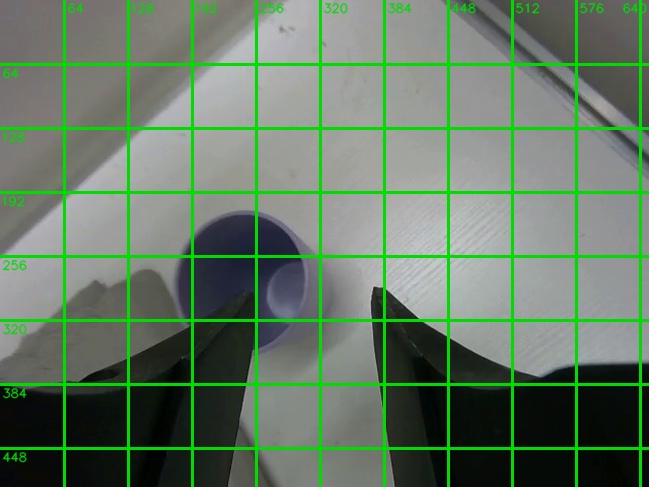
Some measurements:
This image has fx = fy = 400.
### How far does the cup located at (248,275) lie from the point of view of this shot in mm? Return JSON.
{"result_mm": 294}

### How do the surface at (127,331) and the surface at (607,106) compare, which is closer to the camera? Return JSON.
{"result": "surface at (607,106)"}

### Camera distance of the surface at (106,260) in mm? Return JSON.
{"result_mm": 358}

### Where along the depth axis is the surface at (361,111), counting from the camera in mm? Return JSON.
{"result_mm": 328}

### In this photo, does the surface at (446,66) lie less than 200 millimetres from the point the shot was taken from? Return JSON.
{"result": false}

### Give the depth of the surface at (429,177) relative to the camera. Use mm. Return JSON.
{"result_mm": 306}

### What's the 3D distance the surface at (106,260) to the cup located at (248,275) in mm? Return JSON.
{"result_mm": 155}

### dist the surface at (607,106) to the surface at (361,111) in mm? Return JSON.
{"result_mm": 180}

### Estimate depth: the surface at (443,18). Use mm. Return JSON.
{"result_mm": 328}

